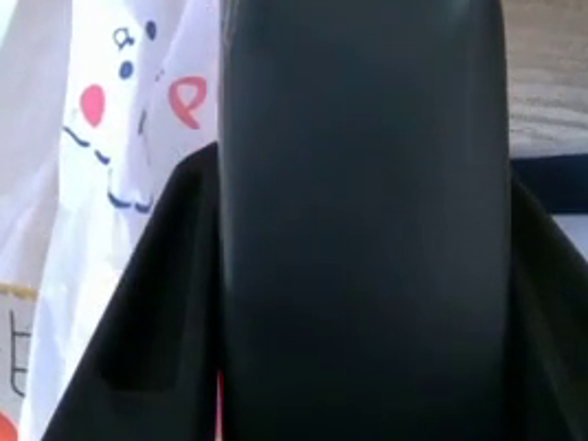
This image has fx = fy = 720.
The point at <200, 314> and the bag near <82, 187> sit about 0.116 m from each other.
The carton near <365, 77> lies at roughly 0.082 m from the camera.
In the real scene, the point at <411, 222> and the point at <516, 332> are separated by 0.022 m, point to point.
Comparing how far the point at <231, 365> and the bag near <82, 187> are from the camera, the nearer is the point at <231, 365>.
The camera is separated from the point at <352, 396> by 0.087 m.
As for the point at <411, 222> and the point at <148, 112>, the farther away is the point at <148, 112>.
